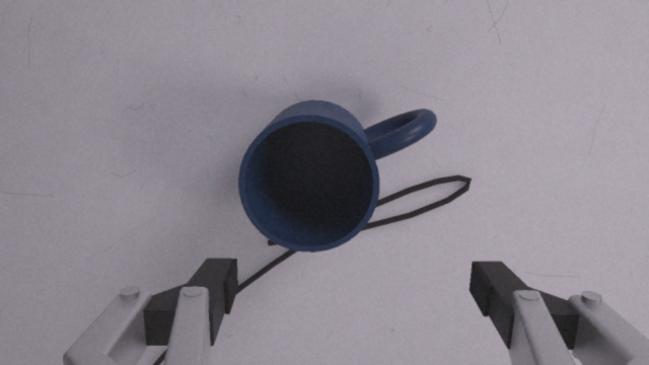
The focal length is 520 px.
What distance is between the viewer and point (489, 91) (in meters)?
0.31

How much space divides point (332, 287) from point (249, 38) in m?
0.16

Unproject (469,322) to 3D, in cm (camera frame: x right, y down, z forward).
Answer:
(9.4, 9.2, 34.2)

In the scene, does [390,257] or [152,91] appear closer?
[152,91]

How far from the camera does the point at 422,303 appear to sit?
0.34 meters

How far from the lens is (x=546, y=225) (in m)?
0.33

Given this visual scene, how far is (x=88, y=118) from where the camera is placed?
316 mm

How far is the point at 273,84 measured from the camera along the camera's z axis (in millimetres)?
308

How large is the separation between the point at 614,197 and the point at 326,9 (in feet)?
0.68

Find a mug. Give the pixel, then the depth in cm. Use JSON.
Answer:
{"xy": [320, 172], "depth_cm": 31.6}

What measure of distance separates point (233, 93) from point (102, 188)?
10.2cm

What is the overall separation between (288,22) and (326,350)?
0.690ft

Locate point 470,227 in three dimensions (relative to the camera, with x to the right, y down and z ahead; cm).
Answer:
(9.1, 2.8, 32.7)

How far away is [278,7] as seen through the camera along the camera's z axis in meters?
0.30

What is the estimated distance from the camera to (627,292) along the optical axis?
33.5 centimetres

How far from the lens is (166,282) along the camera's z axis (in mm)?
341

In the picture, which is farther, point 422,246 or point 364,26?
point 422,246

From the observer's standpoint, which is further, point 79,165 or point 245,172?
point 79,165
